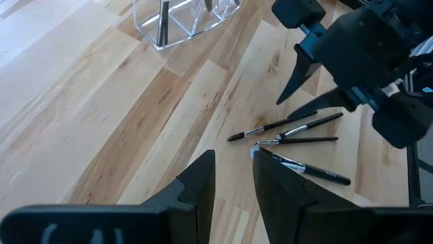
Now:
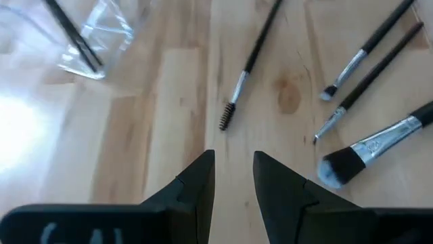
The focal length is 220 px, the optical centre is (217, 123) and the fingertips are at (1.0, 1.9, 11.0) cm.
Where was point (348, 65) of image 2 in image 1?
[296, 128]
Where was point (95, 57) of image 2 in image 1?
[166, 36]
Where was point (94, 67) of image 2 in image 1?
[162, 42]
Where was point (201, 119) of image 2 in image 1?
[210, 113]
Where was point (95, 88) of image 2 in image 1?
[153, 53]
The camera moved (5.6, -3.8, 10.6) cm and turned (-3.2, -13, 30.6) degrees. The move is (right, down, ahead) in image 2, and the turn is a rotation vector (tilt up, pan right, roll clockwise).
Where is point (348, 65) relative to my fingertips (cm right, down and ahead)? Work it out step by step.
In image 1: (296, 128)
Lens distortion: small
Corrected for the turn = (296, 128) rotated by (3.2, 13, -30.6) degrees = (343, 56)
Parallax in y = 56 - 65 = -9 px, too small to triangulate
Estimated depth ≈ 17.4 cm
Right of the camera ≈ 10.5 cm
Down from the camera ≈ -4.7 cm
From the fingertips = (right, down, depth) - fingertips = (10.5, -4.7, 17.4) - (1.0, 1.9, 11.0) = (9.5, -6.6, 6.4) cm
Between the fingers? no
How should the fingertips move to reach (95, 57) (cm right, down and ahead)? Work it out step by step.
In image 1: (166, 36)
Lens distortion: small
Corrected for the turn = (166, 36) rotated by (3.2, 13, -30.6) degrees = (175, 51)
Parallax in x = 175 - 95 = 80 px
Pixels from centre = 175 - 217 = -42 px
Depth = (focal length · move right - pixels from centre · move ahead) / parallax = (220 · 5.6 - (-42) · 10.6) / 80 = (1232 - (-445.2)) / 80 = 1677.2 / 80 = 21.0 cm
Right of the camera ≈ -11.8 cm
Down from the camera ≈ -6.4 cm
From the fingertips = (right, down, depth) - fingertips = (-11.8, -6.4, 21.0) - (1.0, 1.9, 11.0) = (-12.8, -8.3, 10.0) cm
Between the fingers? no
